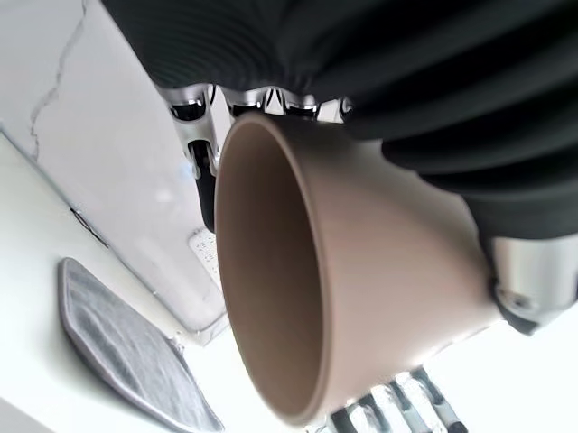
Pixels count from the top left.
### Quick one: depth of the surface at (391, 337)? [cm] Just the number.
7.1

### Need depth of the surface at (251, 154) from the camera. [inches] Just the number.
4.4

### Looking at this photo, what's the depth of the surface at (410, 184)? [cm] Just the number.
7.8

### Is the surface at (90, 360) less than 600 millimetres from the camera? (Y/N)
Y

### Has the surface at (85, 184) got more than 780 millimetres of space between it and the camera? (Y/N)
N

